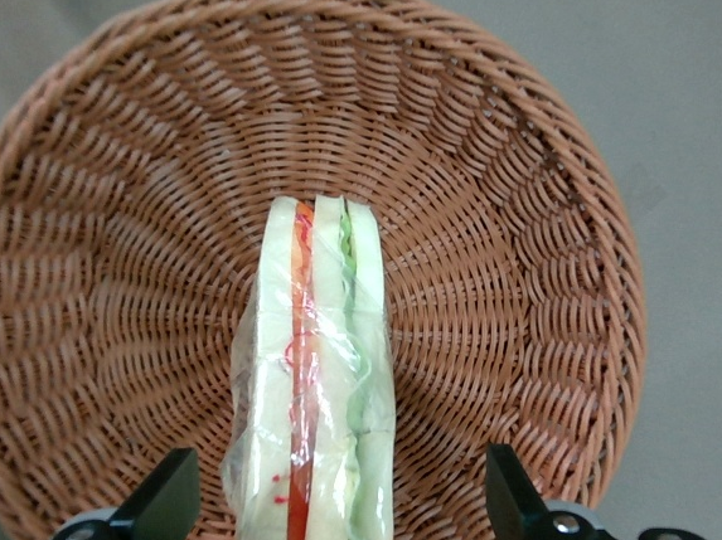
The camera sees the surface at 412,378 at a depth of 24.5 cm.
From the lens, the surface at 647,35 is about 25.2 cm away.
The range from the camera to the surface at 595,461 is 20.0 cm.
The surface at 299,350 appears at a camera distance of 16.9 cm.
distance from the surface at 412,378 to the surface at 490,489 is roughly 10.8 cm
Comparing the surface at 490,489 and the surface at 494,151, the more distant object is the surface at 494,151.
The distance between the camera and the surface at 403,251 comes out to 24.1 cm.
A straight line from the surface at 299,350 to the surface at 595,461 would be 13.4 cm long.
